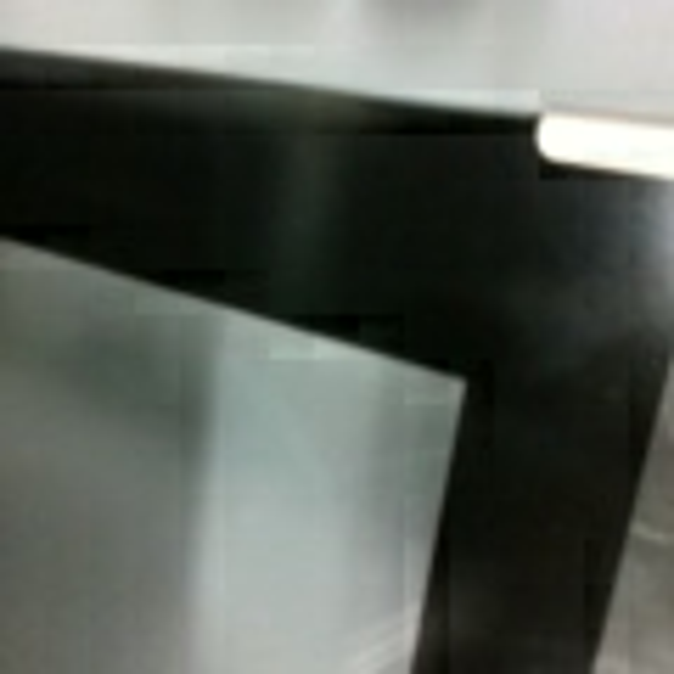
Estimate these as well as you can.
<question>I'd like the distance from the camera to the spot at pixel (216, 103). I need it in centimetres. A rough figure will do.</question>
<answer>~9 centimetres</answer>
